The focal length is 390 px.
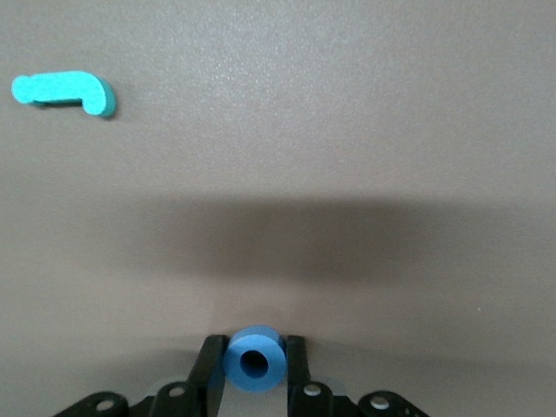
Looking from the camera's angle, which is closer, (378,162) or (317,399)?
(317,399)

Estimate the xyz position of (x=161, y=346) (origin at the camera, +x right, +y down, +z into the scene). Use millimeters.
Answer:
(-47, 56, 157)

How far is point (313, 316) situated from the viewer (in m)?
0.153

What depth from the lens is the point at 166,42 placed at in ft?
0.454

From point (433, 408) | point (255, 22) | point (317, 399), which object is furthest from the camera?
point (433, 408)

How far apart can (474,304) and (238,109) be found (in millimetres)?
116

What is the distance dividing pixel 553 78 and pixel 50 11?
7.04 inches

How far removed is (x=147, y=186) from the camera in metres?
0.147

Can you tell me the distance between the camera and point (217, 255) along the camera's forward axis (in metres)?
0.150

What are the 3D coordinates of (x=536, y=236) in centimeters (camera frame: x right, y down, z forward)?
(9.7, 1.0, 14.6)

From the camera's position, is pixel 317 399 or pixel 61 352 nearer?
pixel 317 399

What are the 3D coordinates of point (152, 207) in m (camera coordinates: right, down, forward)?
(-0.048, 0.000, 0.148)

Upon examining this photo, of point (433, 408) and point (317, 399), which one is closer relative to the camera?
point (317, 399)

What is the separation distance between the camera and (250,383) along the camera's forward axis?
0.497 ft

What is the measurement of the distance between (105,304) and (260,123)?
0.093 meters

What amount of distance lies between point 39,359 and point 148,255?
6.5 centimetres

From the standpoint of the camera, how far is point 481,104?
139mm

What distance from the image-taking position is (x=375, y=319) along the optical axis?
0.152 m

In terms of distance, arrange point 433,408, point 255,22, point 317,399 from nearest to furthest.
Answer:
point 317,399
point 255,22
point 433,408

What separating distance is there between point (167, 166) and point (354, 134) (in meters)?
0.069

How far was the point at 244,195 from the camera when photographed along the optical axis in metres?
0.146

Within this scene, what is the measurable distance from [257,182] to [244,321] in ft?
0.180

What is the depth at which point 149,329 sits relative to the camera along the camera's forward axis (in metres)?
0.156
